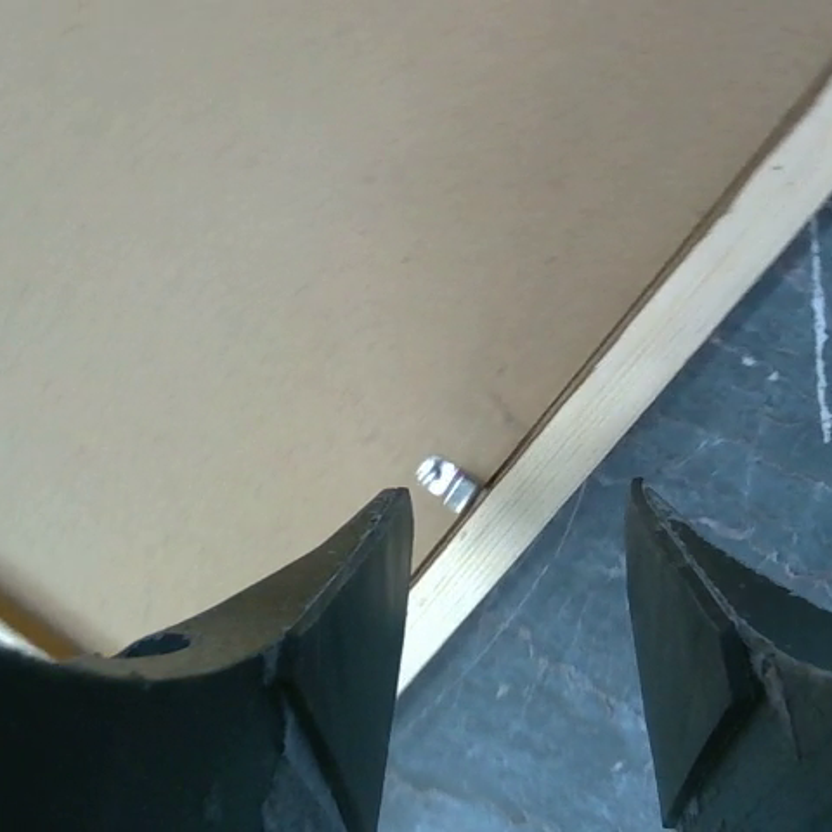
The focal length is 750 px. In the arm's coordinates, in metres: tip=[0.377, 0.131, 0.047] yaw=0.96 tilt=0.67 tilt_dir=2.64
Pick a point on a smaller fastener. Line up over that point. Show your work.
Smaller fastener: at (446, 481)
Going straight down, the gripper lands at: (531, 461)
Gap right in the image ≈ -0.021 m
Gap up in the image ≈ -0.008 m
Image right, in the arm's axes = (cos(yaw), sin(yaw)) = (cos(0.96), sin(0.96)) = (0.574, 0.819)
Image up, in the arm's axes = (-sin(yaw), cos(yaw)) = (-0.819, 0.574)
Move = gap right × image right + gap up × image up = -0.021 × (0.574, 0.819) + (-0.008) × (-0.819, 0.574) = (-0.006, -0.022) m
New position = tip + move = (0.377, 0.131) + (-0.006, -0.022) = (0.371, 0.109) m
Distance to move = √((-0.006)² + (-0.022)²) = 0.023 m
Lined up to begin with (within 0.02 m)? 0.023 ≥ 0.02, so no
